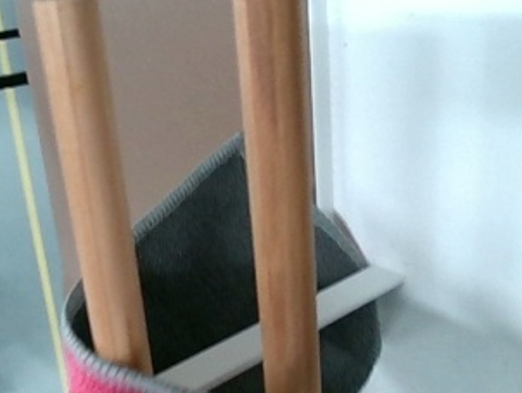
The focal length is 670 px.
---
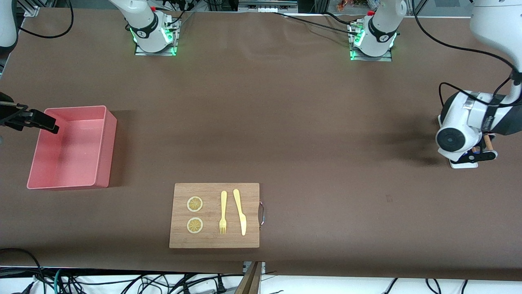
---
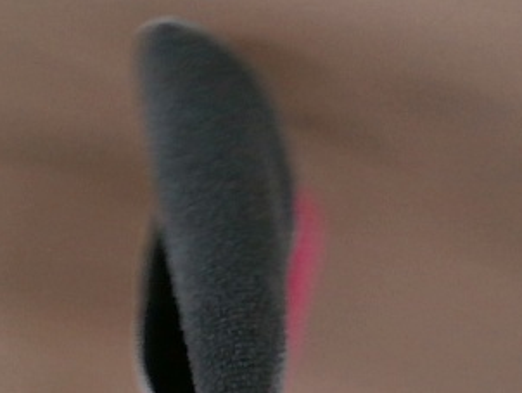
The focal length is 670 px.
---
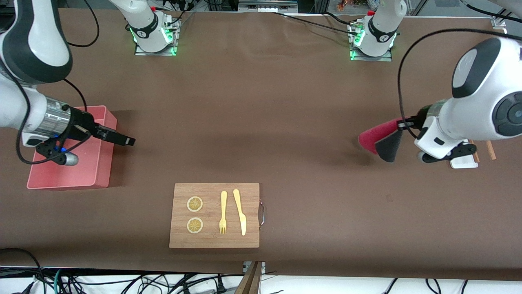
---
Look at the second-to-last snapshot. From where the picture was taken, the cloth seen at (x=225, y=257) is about 17.7 cm away.
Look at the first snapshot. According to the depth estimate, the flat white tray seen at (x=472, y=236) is 24.0 cm from the camera.
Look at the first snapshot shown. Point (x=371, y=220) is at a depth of 27.3 cm.
